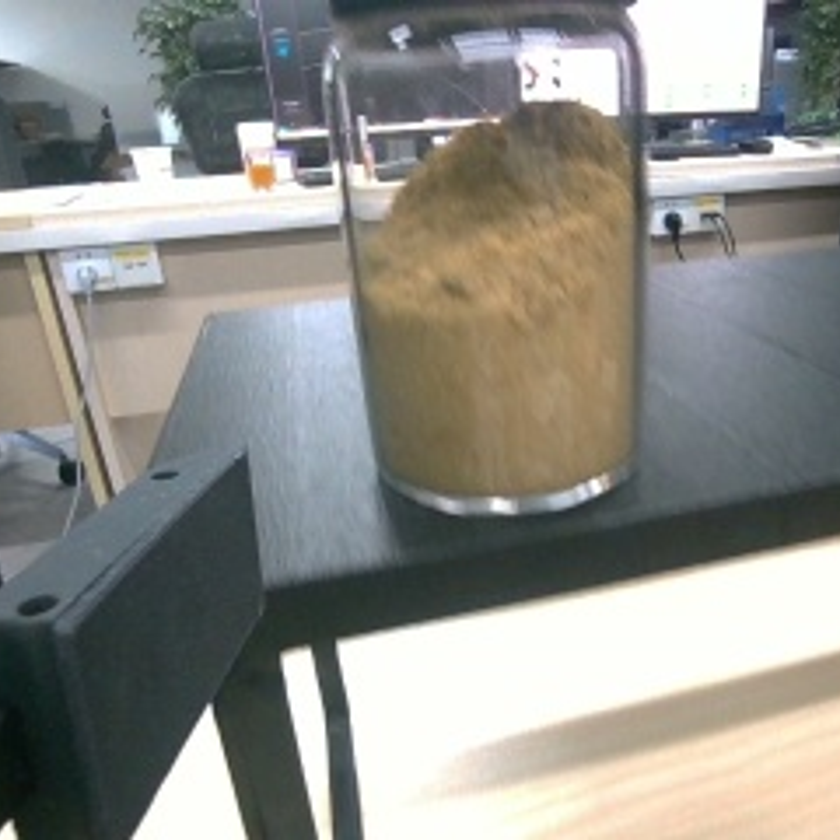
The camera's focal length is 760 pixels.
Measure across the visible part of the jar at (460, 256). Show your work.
True size: about 7.9 cm
Opposite edges: (351, 258), (641, 253)
Size in pixels = sqrt((641 - 351)^2 + (258 - 253)^2) = 290 px
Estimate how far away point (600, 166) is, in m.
0.19
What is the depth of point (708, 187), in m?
1.78
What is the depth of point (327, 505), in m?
0.22
